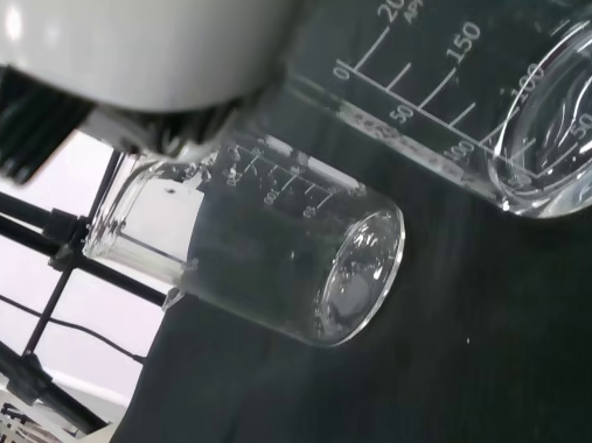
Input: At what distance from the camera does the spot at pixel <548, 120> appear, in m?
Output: 0.158 meters
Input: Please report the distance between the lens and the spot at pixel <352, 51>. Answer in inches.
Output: 5.8 inches
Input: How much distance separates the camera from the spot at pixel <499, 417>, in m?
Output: 0.167 meters
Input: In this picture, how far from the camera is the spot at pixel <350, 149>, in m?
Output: 0.336 meters
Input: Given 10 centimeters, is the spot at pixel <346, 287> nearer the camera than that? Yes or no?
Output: No
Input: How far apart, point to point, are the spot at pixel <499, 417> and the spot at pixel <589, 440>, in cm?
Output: 2.7 centimeters
